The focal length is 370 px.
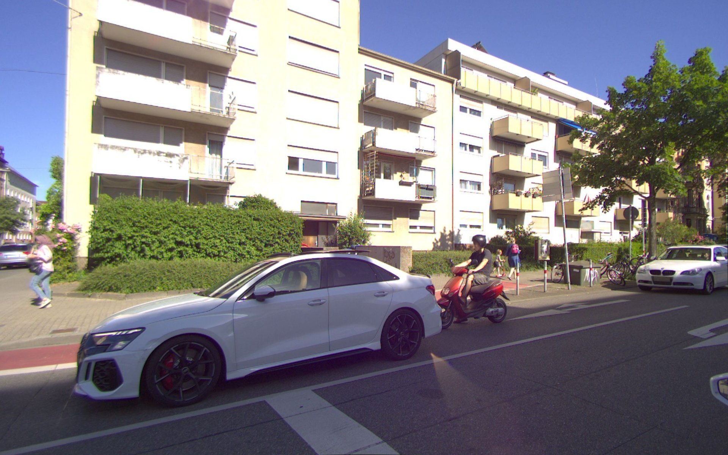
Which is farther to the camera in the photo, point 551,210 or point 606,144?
point 551,210

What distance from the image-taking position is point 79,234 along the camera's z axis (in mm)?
14801

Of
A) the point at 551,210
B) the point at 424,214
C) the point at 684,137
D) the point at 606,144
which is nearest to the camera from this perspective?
the point at 684,137

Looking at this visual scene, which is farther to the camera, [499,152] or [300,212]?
[499,152]

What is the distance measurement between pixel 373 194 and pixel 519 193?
42.6ft

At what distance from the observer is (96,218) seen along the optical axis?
11.9m

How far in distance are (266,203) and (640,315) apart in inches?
535

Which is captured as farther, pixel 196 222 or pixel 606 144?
pixel 606 144

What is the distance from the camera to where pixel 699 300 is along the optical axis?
943 centimetres

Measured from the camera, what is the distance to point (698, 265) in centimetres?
1137

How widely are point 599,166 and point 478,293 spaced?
1396 centimetres

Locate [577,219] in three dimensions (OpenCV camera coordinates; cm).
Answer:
(1961, -98, 3476)

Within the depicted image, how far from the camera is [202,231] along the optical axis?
515 inches

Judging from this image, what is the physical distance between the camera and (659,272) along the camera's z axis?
38.6ft

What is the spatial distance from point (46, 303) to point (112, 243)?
3.31 m

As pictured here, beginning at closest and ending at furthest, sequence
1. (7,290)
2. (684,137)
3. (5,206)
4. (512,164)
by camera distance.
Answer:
(7,290)
(684,137)
(512,164)
(5,206)

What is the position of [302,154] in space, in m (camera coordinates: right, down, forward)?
(-3.45, -3.86, 19.93)

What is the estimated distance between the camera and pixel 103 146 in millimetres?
13891

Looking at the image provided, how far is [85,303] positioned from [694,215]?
6036cm

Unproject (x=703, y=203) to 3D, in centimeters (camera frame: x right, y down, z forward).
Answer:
(4713, -364, 5233)

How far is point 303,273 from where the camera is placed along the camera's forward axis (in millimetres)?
4720

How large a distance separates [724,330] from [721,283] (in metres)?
9.98

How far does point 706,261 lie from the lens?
11.6 m
